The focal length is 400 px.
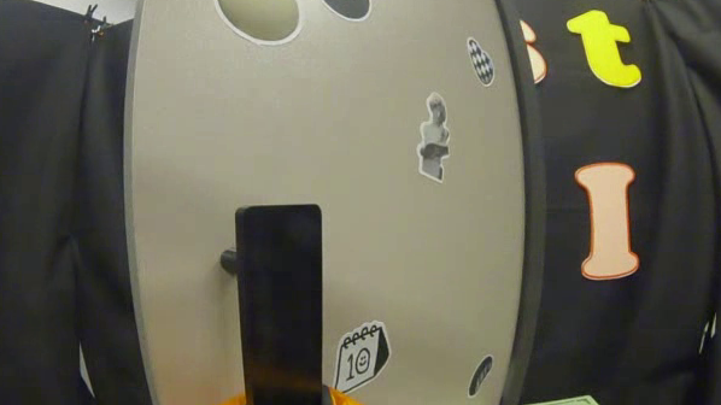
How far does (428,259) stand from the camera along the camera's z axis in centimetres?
22.6

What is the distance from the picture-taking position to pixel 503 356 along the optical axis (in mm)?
334

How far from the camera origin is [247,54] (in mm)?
143

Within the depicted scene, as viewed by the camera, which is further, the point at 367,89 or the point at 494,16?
the point at 494,16

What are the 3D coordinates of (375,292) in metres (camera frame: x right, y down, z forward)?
(0.008, 0.051, 0.190)

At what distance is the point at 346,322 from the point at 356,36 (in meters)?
0.165

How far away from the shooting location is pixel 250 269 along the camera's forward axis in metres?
0.108

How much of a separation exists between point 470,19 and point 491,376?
36.5cm

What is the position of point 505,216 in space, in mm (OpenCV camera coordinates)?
(125, 11, 314)

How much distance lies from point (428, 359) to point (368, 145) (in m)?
0.158

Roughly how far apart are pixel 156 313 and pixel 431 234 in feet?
0.532

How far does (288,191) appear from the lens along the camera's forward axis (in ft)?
0.502

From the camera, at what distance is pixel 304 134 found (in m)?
0.161

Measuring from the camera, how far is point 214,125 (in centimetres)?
13.1

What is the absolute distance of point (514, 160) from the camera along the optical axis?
1.092 ft

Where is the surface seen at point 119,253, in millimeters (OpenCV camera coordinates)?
(-486, 113, 671)

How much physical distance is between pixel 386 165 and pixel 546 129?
0.742 meters

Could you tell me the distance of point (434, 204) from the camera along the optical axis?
0.231 metres

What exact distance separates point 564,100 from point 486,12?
590 millimetres

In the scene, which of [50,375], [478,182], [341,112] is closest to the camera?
[341,112]

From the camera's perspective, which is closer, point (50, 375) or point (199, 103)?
point (199, 103)

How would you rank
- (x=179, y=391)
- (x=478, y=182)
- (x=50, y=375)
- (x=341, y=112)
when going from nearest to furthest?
1. (x=179, y=391)
2. (x=341, y=112)
3. (x=478, y=182)
4. (x=50, y=375)
